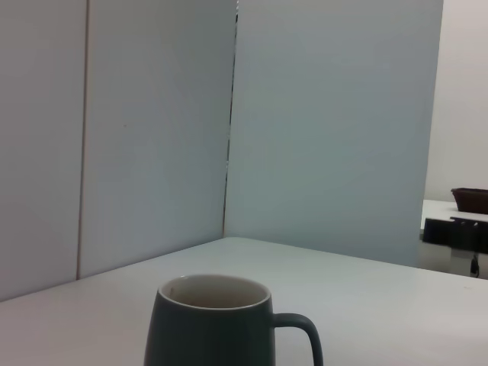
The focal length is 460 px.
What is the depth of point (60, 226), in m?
0.58
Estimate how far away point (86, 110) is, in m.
0.59
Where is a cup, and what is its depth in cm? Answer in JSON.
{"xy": [222, 321], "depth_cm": 28.8}
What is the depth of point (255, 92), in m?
0.93
